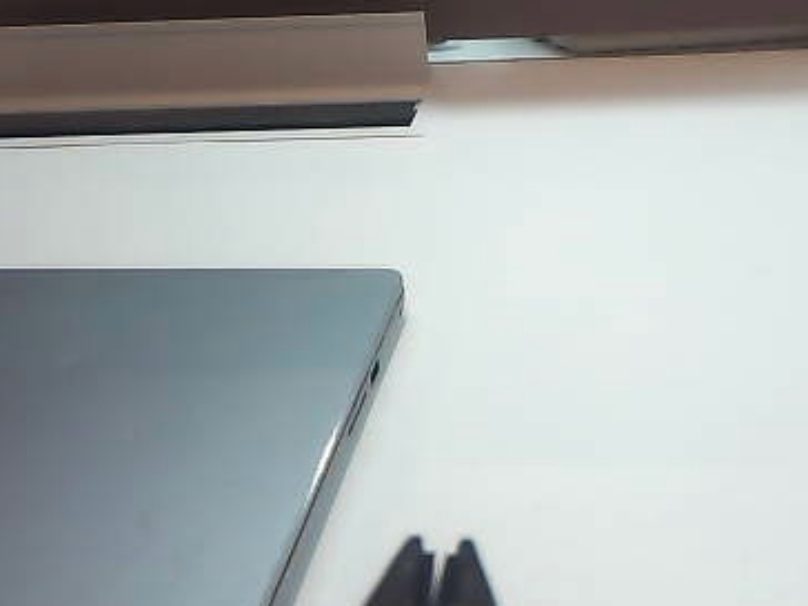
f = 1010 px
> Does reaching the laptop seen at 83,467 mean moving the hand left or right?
Left
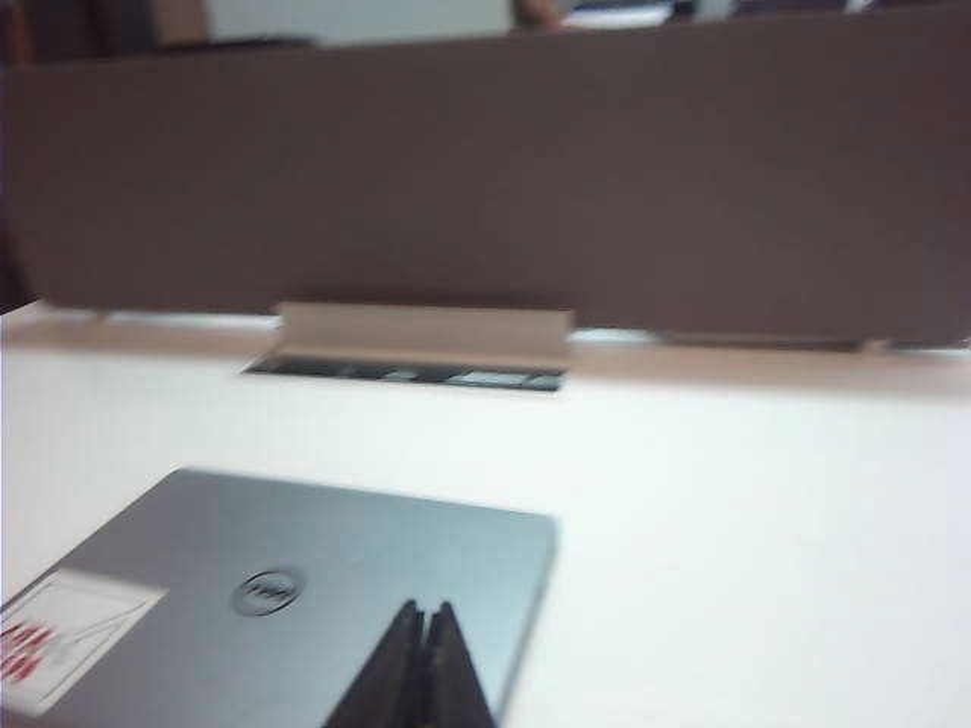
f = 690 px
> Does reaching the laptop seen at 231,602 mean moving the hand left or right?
Left
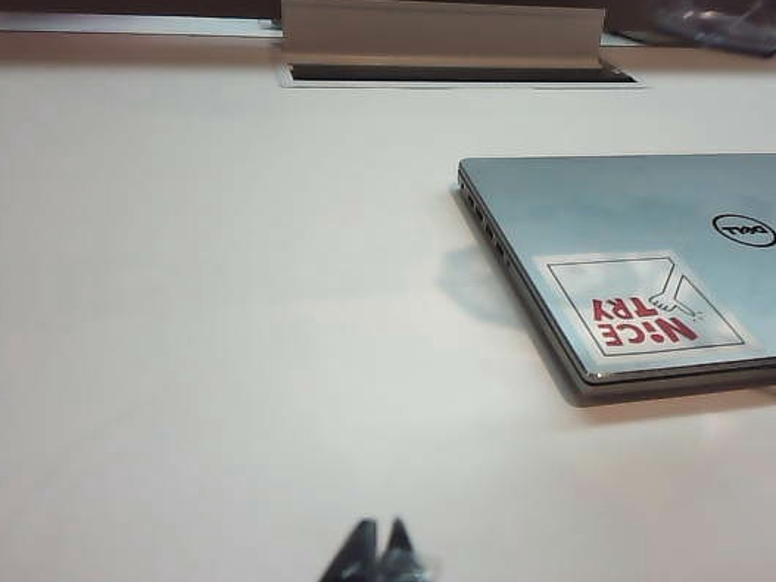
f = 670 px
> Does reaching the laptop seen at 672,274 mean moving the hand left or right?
Right
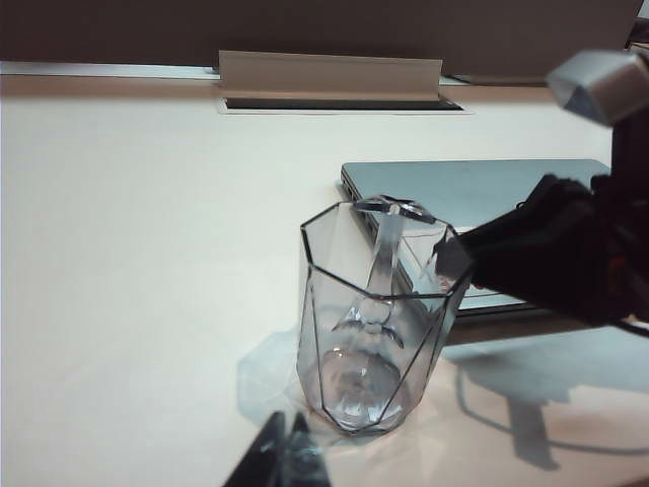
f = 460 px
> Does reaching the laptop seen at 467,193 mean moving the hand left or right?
Right
